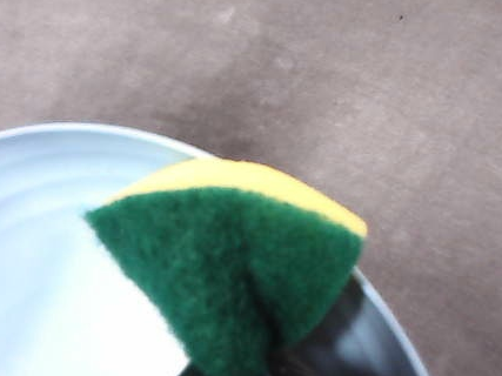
1. What gripper opening do I need for the sponge in centimeters? Round it.
5 cm
